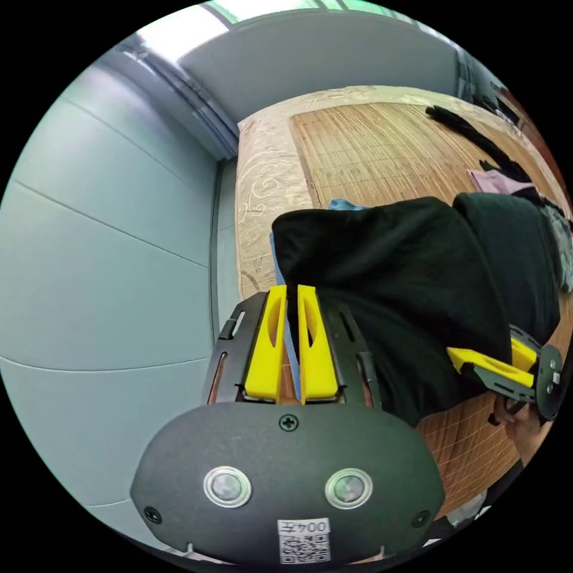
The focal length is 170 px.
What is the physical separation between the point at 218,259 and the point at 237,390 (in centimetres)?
130.1

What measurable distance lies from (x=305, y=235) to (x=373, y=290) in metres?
0.11

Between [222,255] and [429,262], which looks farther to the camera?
[222,255]

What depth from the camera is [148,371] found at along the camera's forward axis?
1.766ft

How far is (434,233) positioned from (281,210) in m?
0.28

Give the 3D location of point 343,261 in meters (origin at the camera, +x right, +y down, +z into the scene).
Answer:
(0.071, -0.039, 0.208)

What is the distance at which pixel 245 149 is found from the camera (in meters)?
0.45

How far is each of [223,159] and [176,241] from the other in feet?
4.11

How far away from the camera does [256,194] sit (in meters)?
0.37

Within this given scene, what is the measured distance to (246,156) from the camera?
1.422 feet

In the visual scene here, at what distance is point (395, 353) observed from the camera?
0.560 ft

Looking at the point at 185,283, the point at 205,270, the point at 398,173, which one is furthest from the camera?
the point at 205,270

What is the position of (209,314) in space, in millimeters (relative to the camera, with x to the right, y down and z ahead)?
(-513, 151, 1038)

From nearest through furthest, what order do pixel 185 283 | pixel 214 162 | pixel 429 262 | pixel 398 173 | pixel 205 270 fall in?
pixel 429 262 < pixel 398 173 < pixel 185 283 < pixel 205 270 < pixel 214 162

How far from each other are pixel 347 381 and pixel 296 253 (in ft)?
0.56

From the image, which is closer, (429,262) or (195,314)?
(429,262)

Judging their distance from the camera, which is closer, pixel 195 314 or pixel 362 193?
pixel 362 193

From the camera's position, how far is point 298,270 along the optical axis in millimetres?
212

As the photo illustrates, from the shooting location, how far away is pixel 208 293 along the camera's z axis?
3.500 ft

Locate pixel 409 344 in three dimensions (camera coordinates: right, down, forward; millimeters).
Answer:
(145, 63, 166)

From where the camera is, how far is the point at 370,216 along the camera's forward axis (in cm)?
19.7

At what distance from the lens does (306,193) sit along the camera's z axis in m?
0.33

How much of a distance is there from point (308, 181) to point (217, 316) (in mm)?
1024
